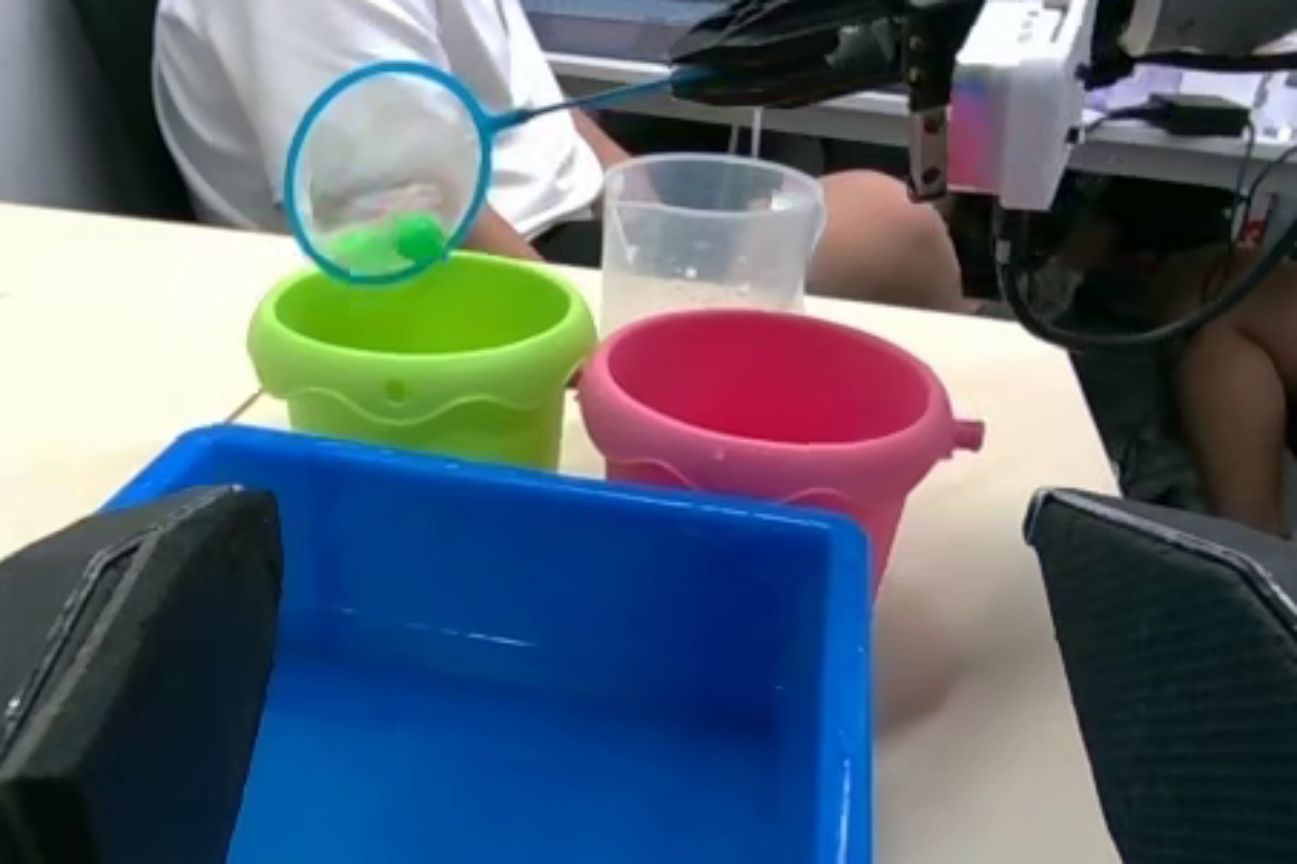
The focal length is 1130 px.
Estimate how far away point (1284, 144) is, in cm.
99.1
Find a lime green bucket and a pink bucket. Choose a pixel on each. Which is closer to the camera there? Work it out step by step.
Lime green bucket: at (454, 360), depth ≈ 33.4 cm
Pink bucket: at (736, 403), depth ≈ 37.4 cm
Comparison: 33.4 < 37.4
Closer to the camera: lime green bucket
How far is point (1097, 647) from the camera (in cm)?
8.8
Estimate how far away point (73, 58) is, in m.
0.890
